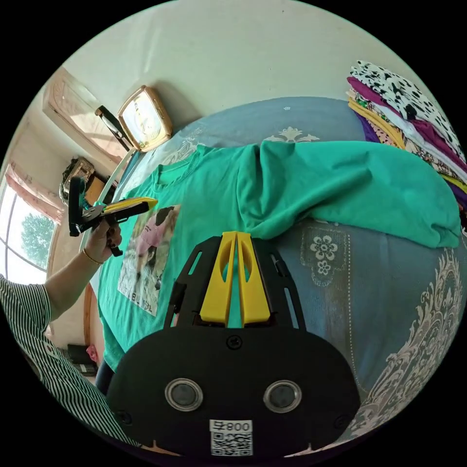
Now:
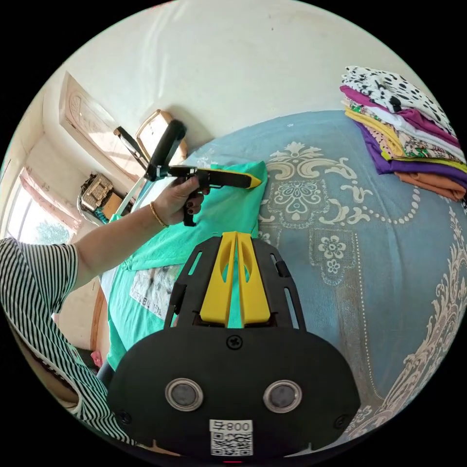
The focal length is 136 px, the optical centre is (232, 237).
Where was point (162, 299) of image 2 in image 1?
[151, 295]
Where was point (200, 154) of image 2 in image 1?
[186, 133]
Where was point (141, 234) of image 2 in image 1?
moved
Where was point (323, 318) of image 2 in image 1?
[311, 317]
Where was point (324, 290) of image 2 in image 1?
[313, 291]
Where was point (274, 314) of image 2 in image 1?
on the gripper
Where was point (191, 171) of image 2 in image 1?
moved
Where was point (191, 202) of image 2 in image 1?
moved
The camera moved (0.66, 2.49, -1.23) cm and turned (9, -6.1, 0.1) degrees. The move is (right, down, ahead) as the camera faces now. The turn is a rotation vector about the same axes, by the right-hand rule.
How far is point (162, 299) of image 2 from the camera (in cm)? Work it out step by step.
Match in image 1: (151, 295)
Lens distortion: too large to triangulate
Estimated depth: about 25.1 cm
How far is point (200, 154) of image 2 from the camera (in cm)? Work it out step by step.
Match in image 1: (186, 133)
Lens distortion: too large to triangulate
Estimated depth: about 58.0 cm
